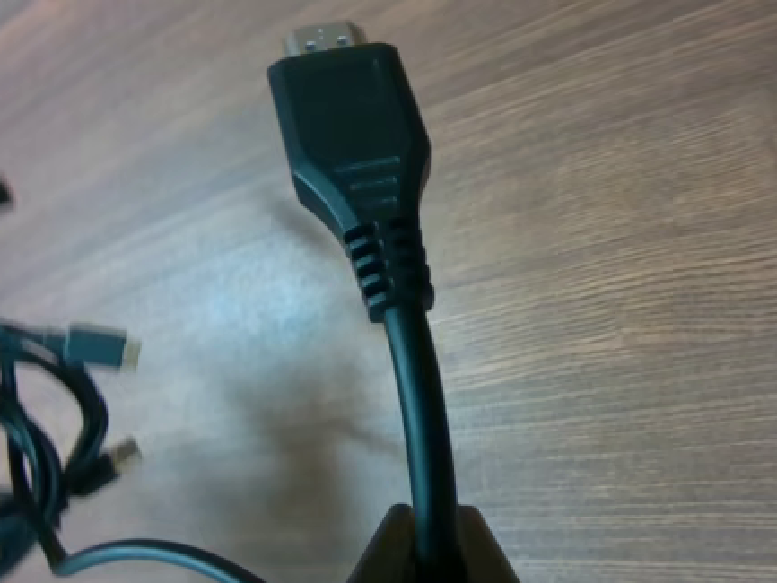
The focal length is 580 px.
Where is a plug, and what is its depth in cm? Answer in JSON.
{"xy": [357, 146], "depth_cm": 9.4}
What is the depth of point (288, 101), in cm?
9.7
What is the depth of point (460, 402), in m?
0.29
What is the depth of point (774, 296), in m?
0.24
